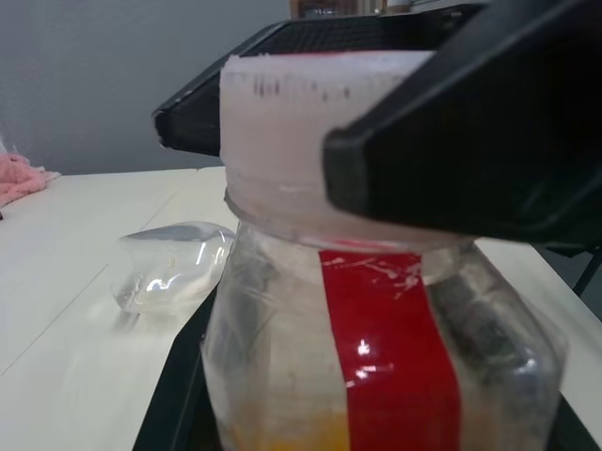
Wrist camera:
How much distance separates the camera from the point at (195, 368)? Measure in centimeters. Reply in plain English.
The point at (195, 368) has a depth from the camera of 6.2 cm.
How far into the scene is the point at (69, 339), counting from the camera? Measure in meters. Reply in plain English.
Looking through the camera, the point at (69, 339) is about 0.277 m away.
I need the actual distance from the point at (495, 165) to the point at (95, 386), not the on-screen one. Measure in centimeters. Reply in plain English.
As the crow flies, the point at (495, 165) to the point at (95, 386) is 26.4 cm.
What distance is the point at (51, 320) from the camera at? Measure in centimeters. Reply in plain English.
The point at (51, 320) is at a depth of 29.8 cm.
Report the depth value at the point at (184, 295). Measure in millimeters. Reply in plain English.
Looking through the camera, the point at (184, 295) is about 267 mm away.
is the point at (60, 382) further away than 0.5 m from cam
no
